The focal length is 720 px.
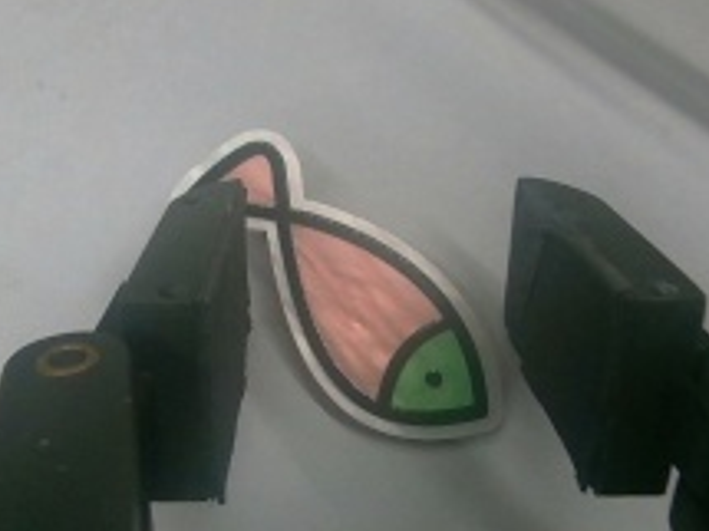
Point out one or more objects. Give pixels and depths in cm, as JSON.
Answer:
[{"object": "fish-shaped sticker", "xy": [357, 308], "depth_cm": 11.0}]

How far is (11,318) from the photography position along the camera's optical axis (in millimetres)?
107

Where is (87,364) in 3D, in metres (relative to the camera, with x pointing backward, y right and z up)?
(-0.066, -0.025, -0.009)

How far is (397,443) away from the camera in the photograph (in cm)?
10.4

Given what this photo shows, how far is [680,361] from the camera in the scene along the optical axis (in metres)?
0.071

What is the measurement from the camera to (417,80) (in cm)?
13.1

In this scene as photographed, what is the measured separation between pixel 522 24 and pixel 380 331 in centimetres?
7.0

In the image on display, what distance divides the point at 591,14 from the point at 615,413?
3.75 inches

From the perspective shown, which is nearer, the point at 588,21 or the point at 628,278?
the point at 628,278

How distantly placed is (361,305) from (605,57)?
0.070 meters

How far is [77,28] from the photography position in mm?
130

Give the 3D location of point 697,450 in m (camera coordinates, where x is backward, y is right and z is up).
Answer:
(-0.069, 0.032, -0.017)

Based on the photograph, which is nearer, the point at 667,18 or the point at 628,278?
the point at 628,278

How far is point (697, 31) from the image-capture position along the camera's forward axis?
14.1 cm

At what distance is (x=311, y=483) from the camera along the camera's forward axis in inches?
3.97

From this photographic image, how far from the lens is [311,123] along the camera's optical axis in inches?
4.92

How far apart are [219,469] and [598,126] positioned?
92 mm

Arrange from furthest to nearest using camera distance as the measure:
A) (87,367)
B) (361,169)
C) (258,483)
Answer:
(361,169), (258,483), (87,367)
